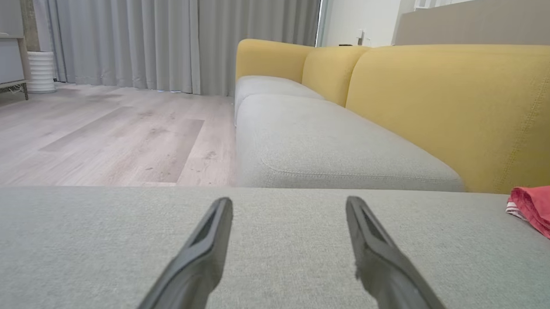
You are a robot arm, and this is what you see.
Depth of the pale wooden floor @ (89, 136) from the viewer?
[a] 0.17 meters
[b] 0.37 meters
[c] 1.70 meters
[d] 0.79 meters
c

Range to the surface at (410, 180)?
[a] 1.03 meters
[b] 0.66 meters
b

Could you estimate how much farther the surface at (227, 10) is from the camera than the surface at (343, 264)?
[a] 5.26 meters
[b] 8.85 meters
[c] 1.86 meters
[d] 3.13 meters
d

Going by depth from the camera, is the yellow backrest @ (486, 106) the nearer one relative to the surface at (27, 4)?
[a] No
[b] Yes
b

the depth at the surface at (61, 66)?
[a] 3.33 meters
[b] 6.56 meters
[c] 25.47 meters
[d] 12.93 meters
a

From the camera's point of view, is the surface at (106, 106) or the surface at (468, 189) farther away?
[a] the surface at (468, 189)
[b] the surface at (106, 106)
b

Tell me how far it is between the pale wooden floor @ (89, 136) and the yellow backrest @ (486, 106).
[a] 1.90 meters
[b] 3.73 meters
a

